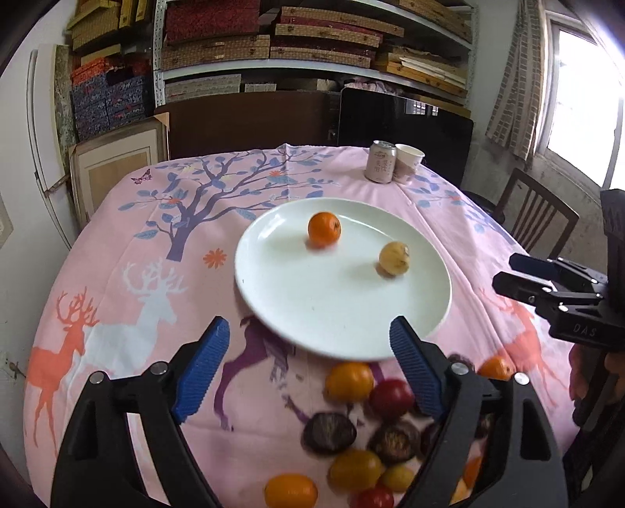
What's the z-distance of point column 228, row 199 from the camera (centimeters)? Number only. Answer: 41.0
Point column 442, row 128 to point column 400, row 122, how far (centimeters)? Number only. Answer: 32.6
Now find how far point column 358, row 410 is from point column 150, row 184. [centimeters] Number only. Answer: 58.6
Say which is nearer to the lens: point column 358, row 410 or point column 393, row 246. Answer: point column 358, row 410
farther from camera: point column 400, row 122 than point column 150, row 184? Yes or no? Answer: yes
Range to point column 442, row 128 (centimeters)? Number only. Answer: 115.6
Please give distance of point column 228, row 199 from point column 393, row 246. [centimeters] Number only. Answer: 29.4
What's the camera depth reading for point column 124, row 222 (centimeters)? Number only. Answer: 33.5
